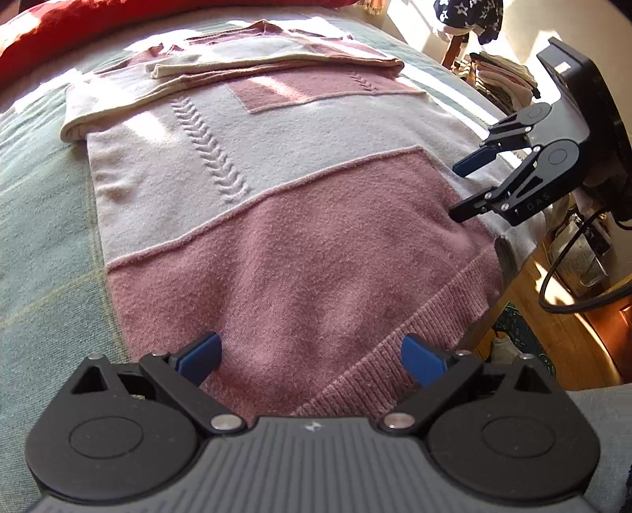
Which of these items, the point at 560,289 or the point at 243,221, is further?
the point at 560,289

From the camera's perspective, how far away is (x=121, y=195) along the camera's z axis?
175 millimetres

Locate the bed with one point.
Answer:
[43,205]

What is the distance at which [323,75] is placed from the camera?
323mm

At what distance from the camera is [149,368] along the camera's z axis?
0.259ft

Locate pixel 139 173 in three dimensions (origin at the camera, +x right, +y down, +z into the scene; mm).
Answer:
(-131, -70, 187)

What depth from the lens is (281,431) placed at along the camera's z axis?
0.06m

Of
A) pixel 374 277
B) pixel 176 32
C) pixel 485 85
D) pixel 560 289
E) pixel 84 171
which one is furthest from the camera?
pixel 560 289

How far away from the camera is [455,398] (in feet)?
0.23

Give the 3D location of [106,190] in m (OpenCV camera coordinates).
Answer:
(-0.151, -0.055, 0.173)

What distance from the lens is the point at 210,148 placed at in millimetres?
210

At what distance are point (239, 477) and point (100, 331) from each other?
0.15 metres

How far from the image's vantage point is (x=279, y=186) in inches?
7.70

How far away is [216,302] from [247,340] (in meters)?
0.03

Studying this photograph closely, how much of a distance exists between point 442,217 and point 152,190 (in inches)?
8.73

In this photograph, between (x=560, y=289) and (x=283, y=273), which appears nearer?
(x=283, y=273)

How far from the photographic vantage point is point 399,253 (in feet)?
0.60

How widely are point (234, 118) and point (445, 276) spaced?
0.22 metres
